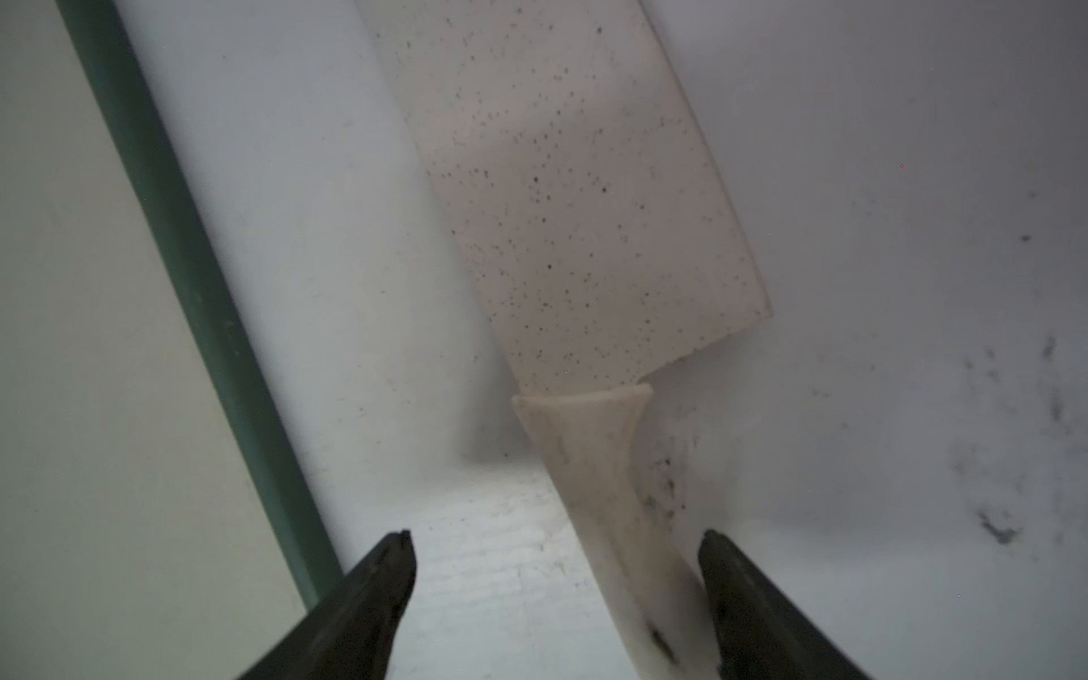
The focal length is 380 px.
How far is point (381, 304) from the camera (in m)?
0.11
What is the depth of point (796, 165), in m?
0.09
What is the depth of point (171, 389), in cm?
12.6
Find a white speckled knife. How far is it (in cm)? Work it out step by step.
Pixel: (568, 161)
Opposite edges: (504, 351), (750, 255)
Apparent span = sqrt((750 - 504)**2 + (351 - 255)**2) = 264 px
Actual span ~ 6.8 cm
Depth = focal length * actual span / apparent span = 380 * 6.8 / 264 = 9.8 cm
